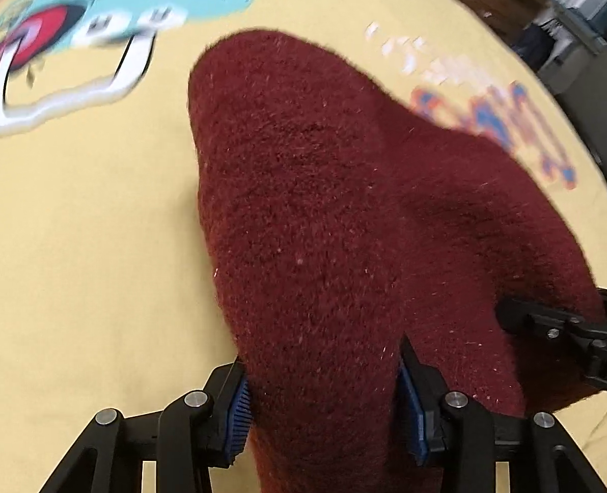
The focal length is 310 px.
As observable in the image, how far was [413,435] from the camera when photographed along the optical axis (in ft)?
0.225

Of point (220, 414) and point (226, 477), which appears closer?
point (220, 414)

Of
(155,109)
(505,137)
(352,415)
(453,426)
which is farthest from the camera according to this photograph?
(505,137)

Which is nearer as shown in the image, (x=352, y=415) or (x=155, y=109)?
(x=352, y=415)

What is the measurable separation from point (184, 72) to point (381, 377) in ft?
1.015

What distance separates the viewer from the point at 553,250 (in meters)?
0.140

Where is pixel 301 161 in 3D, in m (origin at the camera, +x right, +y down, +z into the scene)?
(-0.001, -0.028, 0.100)

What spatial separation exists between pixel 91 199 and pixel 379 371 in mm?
225

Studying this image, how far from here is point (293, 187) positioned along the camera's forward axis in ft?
0.321

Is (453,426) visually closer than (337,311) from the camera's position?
Yes

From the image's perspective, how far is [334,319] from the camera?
0.088 m

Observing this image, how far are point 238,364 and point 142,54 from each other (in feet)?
1.096

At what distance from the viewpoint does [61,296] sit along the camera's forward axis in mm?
167

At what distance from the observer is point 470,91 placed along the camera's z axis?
374 mm

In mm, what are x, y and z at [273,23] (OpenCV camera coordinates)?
(-43, -284, 328)

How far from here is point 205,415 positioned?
0.072 metres

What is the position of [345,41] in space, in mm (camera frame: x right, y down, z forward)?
(48, -264, 341)

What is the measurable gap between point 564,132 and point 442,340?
637mm

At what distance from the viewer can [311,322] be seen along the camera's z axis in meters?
0.088

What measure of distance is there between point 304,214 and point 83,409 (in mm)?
188

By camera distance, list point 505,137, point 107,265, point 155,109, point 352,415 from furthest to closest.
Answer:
point 505,137, point 155,109, point 107,265, point 352,415

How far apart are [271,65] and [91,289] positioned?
175 mm

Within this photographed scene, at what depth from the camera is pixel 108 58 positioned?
0.830 ft
